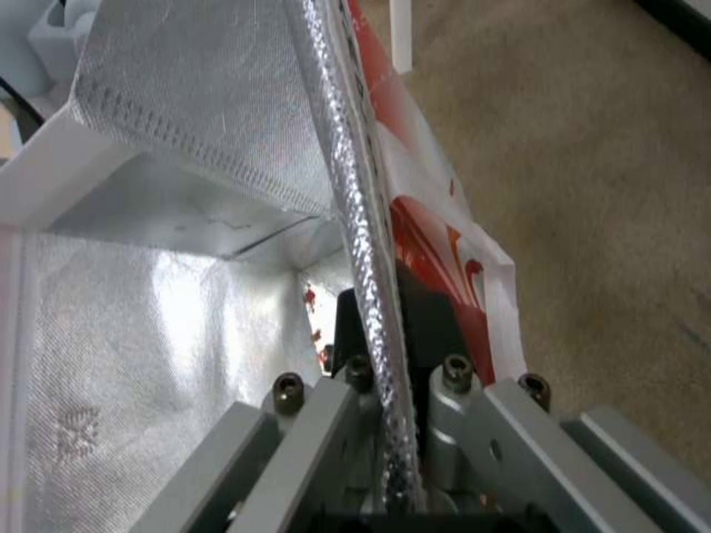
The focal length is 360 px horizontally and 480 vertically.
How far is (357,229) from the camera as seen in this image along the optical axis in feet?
0.31

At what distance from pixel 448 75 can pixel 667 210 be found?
517mm

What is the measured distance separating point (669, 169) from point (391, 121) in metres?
0.79

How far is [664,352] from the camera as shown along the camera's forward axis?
0.54 metres

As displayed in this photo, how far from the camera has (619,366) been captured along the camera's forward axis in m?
0.54

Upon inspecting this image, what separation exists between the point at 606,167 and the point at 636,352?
300mm

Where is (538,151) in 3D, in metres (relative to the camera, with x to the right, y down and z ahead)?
(0.388, -0.189, 0.751)

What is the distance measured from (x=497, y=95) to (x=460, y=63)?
0.14 metres

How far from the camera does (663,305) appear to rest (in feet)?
1.86

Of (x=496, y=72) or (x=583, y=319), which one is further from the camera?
(x=496, y=72)

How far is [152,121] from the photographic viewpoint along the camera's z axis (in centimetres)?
14.2

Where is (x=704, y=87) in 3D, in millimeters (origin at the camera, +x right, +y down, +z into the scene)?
(727, -285, 732)

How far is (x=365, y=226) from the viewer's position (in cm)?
9.4

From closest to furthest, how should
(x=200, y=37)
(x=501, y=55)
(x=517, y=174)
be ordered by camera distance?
(x=200, y=37) < (x=517, y=174) < (x=501, y=55)

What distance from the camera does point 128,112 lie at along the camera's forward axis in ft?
0.45

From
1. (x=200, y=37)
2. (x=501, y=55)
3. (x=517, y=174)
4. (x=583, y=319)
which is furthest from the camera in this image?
(x=501, y=55)

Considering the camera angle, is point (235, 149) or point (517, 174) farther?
point (517, 174)

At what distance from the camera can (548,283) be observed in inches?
24.37

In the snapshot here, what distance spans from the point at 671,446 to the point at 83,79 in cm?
66.8

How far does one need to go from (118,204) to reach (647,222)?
78.8 centimetres

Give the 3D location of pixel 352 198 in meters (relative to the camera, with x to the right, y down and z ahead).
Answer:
(-0.001, -0.014, 0.095)

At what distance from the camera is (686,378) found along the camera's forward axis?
0.52 metres
